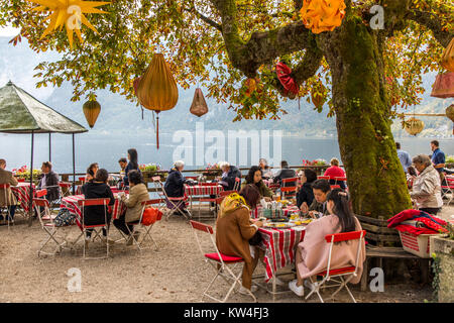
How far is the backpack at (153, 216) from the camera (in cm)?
644.5
